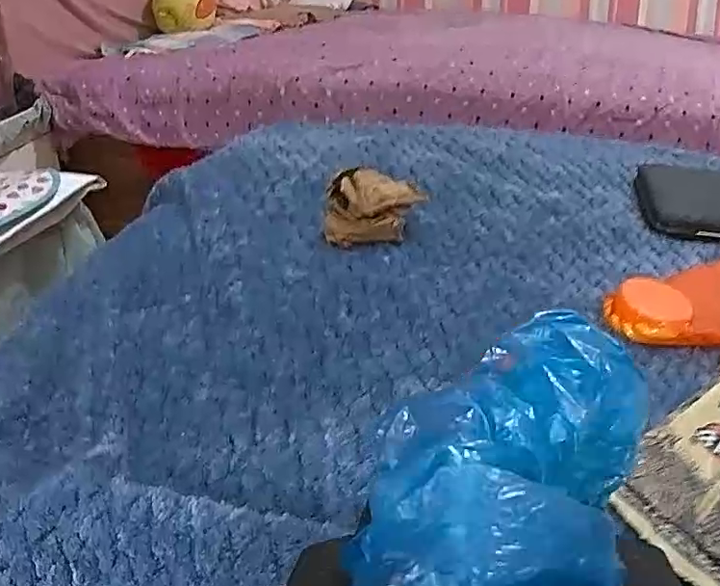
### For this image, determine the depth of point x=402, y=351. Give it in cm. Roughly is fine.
25 centimetres.

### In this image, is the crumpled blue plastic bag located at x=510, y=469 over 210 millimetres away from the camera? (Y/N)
N

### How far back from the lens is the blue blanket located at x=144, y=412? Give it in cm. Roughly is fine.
That's 23 centimetres.

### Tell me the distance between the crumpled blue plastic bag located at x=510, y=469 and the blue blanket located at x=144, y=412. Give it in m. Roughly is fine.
They're about 0.18 metres apart.

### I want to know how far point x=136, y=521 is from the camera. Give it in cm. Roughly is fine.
17 centimetres from the camera.

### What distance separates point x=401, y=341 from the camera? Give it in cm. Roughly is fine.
26 centimetres, roughly.

